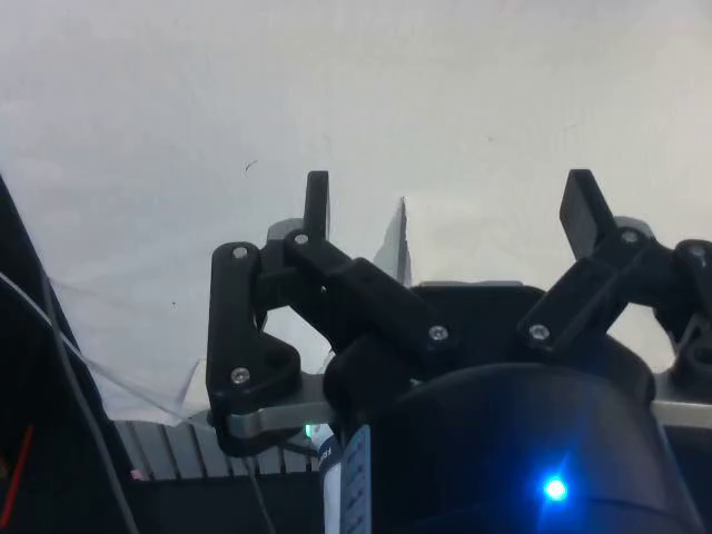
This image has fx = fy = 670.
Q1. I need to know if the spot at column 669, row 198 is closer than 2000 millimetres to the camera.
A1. yep

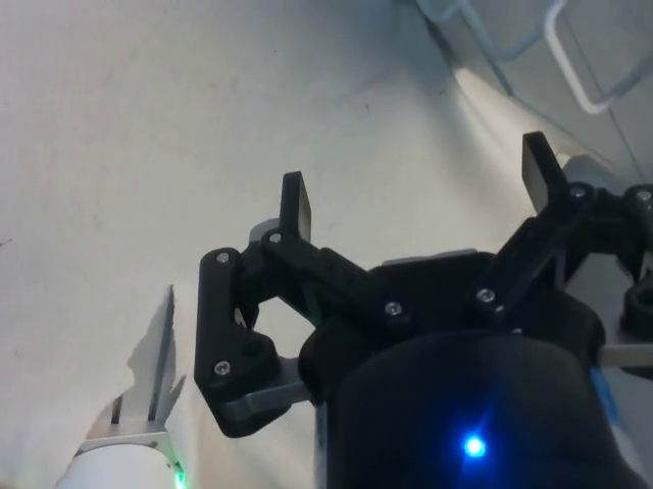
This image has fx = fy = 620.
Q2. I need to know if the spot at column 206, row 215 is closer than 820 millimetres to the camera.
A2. yep

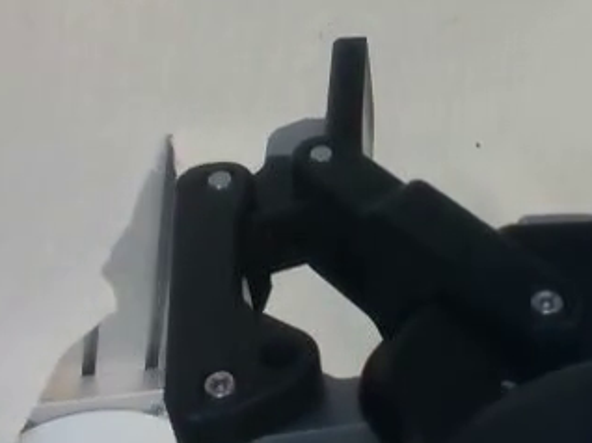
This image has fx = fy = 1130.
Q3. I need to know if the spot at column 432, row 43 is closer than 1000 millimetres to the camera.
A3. yep

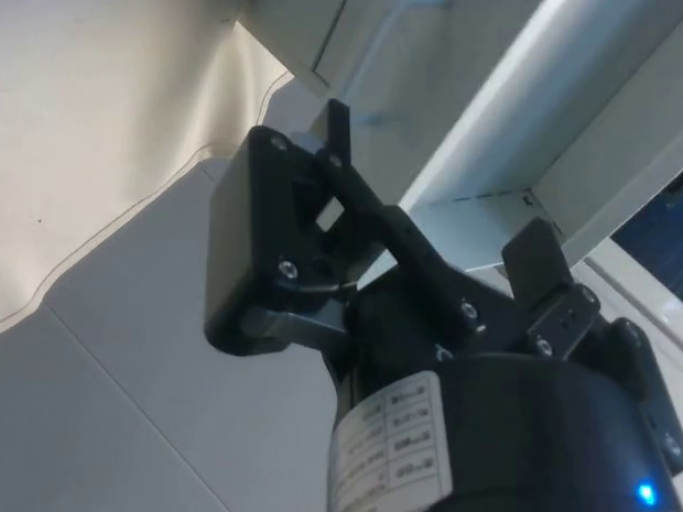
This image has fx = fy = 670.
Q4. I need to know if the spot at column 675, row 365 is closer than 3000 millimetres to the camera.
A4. yep

